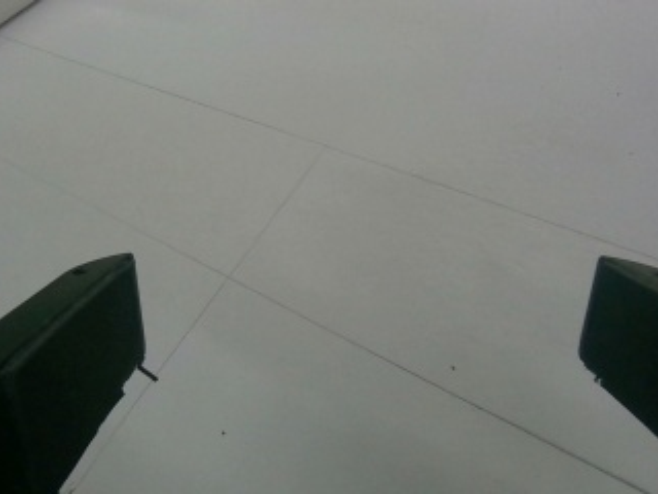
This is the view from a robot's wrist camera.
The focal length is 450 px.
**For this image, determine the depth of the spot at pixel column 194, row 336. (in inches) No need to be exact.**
Its depth is about 8 in.

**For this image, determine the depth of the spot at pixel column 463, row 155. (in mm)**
237 mm from the camera.

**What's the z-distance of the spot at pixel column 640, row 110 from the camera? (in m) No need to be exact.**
Somewhere near 0.24 m.

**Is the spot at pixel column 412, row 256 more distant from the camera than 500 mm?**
no

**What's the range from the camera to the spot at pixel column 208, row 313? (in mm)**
Close to 207 mm.

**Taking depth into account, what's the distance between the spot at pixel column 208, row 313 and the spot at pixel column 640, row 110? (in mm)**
The distance is about 245 mm.

